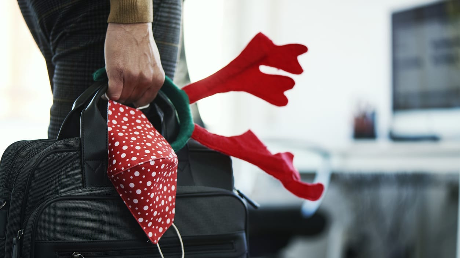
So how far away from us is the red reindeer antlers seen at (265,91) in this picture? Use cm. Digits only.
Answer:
103.1
